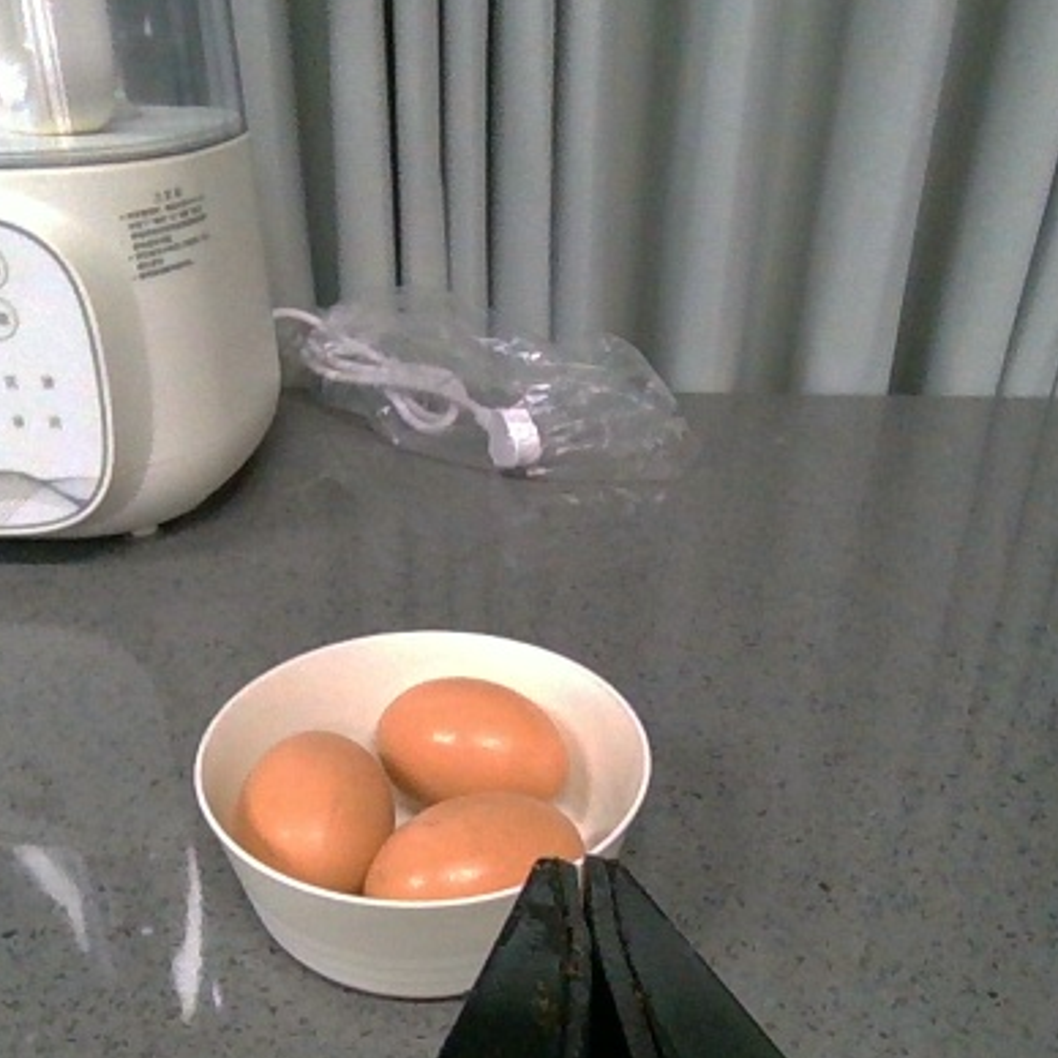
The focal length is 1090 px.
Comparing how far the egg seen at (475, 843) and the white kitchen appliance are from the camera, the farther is the white kitchen appliance.
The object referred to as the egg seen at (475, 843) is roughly 5.0 cm long.
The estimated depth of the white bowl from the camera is 25.0 cm.
